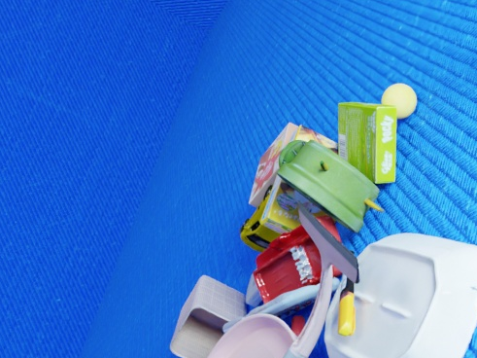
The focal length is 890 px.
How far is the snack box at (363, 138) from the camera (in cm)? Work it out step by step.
Edges: (373, 103), (373, 182)
Real size across the view: about 9.4 cm
Size in the image = 182 - 103 = 79 px
Distance = focal length * real size / size in the image = 890 * 9.4 / 79 = 105.9 cm
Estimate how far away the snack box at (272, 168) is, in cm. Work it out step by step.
Edges: (310, 129), (263, 225)
Real size across the view: about 13.7 cm
Size in the image = sqrt((310 - 263)^2 + (225 - 129)^2) = 107 px
Distance = focal length * real size / size in the image = 890 * 13.7 / 107 = 114.0 cm
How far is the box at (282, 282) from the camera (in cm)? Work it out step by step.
Edges: (292, 231), (292, 326)
Real size across the view: about 11.4 cm
Size in the image = 326 - 231 = 95 px
Distance = focal length * real size / size in the image = 890 * 11.4 / 95 = 106.8 cm
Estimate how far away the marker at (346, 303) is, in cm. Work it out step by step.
Edges: (348, 279), (348, 336)
Real size across the view: about 5.6 cm
Size in the image = 336 - 279 = 57 px
Distance = focal length * real size / size in the image = 890 * 5.6 / 57 = 87.4 cm
